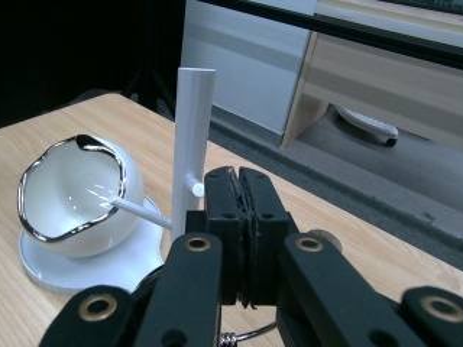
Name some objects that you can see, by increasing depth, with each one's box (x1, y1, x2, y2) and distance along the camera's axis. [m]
- white plate: [19, 220, 163, 295], 0.354 m
- white ceramic bowl: [17, 134, 145, 257], 0.384 m

